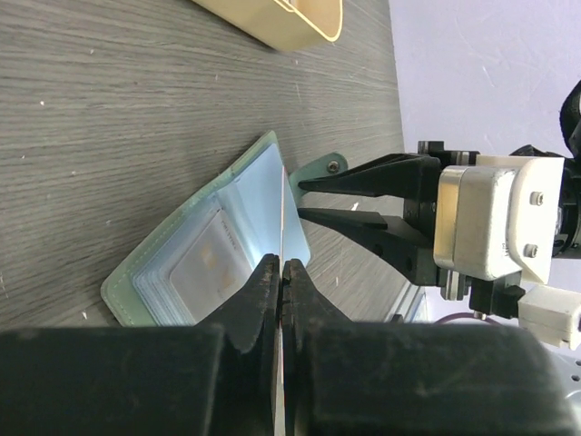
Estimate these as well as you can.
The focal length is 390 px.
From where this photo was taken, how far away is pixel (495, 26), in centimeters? 57.8 cm
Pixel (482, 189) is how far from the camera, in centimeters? 14.1 cm
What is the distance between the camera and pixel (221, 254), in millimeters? 195 mm
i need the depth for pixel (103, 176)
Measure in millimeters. 156 mm
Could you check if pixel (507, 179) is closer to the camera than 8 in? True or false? true
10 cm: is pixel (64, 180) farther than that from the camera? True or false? true
